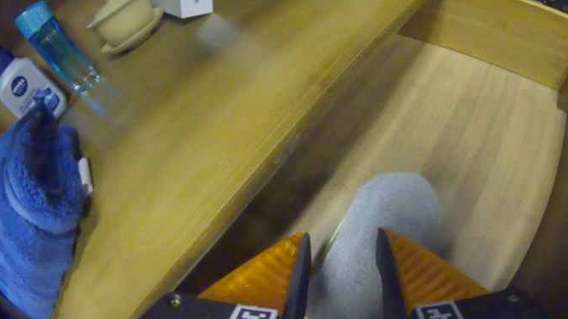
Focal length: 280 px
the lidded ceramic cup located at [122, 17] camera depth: 214 mm
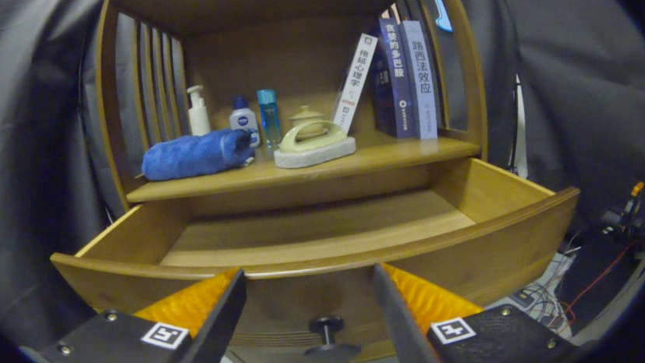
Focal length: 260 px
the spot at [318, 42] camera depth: 559 mm
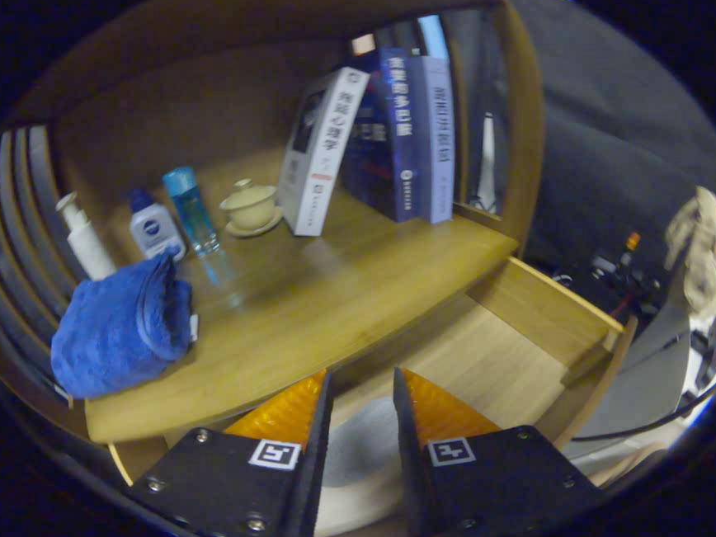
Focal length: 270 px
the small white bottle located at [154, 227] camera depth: 284 mm
